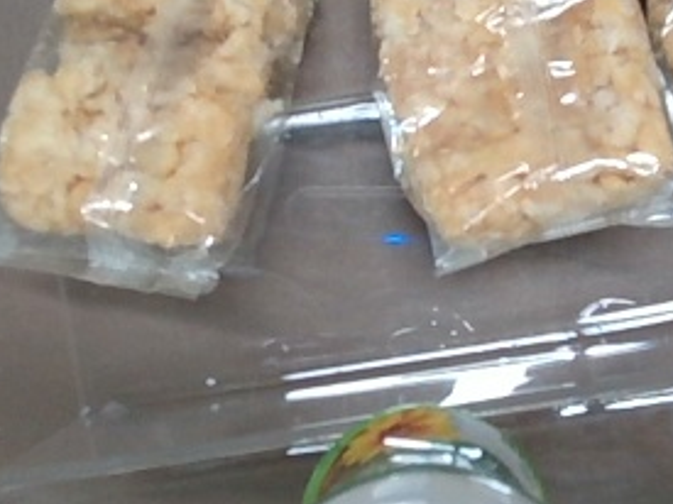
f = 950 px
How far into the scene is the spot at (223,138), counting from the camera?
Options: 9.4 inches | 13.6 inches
9.4 inches
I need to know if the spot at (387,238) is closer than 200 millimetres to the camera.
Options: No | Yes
No
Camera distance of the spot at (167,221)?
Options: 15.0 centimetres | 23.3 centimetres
23.3 centimetres
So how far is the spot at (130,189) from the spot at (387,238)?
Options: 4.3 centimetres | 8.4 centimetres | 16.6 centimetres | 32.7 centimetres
8.4 centimetres
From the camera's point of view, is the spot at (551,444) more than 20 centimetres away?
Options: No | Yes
Yes
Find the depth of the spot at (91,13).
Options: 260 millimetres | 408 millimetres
260 millimetres
